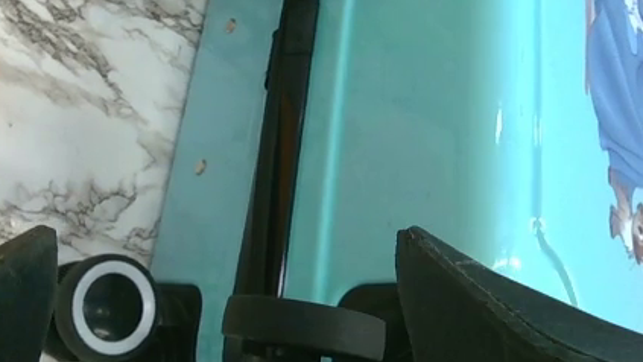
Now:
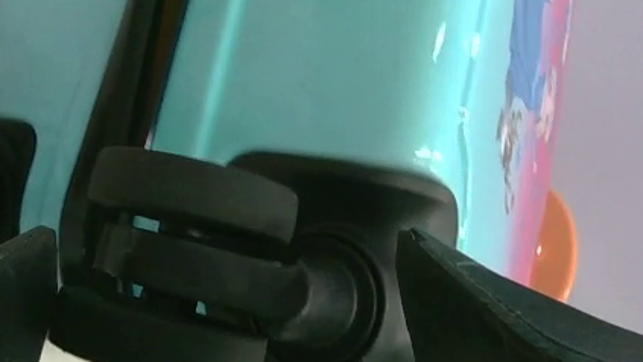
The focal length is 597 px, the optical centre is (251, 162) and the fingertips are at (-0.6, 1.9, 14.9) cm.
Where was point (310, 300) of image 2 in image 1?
out of view
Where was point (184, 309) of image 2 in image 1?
out of view
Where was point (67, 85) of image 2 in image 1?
[221, 250]
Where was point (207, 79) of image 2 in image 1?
[318, 224]
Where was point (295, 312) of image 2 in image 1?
out of view
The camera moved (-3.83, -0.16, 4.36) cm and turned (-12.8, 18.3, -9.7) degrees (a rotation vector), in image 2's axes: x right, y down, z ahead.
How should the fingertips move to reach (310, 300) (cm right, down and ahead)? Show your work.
In image 1: out of view, so can't triangulate
Depth ~ 16.4 cm
Right of the camera = (x - centre x) * depth / focal length = (310 - 251) * 16.4 / 597 = 1.6 cm
Down from the camera = (y - centre y) * depth / focal length = (300 - 162) * 16.4 / 597 = 3.8 cm
Offset = (right, down, depth) - fingertips = (1.6, 3.8, 16.4) - (-0.6, 1.9, 14.9) = (2.2, 1.9, 1.5) cm
If I closed now, would that point be between the fingertips? no
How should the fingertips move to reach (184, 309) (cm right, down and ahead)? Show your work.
In image 1: out of view, so can't triangulate
Depth ~ 14.8 cm
Right of the camera = (x - centre x) * depth / focal length = (184 - 251) * 14.8 / 597 = -1.7 cm
Down from the camera = (y - centre y) * depth / focal length = (309 - 162) * 14.8 / 597 = 3.6 cm
Offset = (right, down, depth) - fingertips = (-1.7, 3.6, 14.8) - (-0.6, 1.9, 14.9) = (-1.1, 1.7, -0.1) cm
If I closed now, would that point be between the fingertips? maybe
